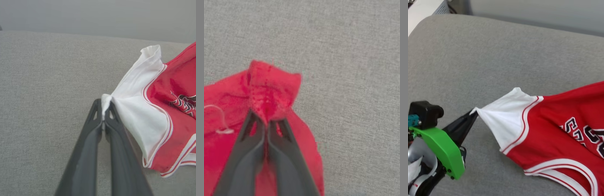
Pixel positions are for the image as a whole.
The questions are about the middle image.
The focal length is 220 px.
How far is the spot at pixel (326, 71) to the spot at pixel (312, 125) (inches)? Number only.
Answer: 2.3
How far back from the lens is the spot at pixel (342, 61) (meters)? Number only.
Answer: 0.246
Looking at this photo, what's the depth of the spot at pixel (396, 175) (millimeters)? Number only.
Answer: 227
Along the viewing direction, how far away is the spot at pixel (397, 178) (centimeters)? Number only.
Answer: 22.7
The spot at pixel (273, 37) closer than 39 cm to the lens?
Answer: Yes
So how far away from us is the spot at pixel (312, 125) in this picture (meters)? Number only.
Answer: 0.229
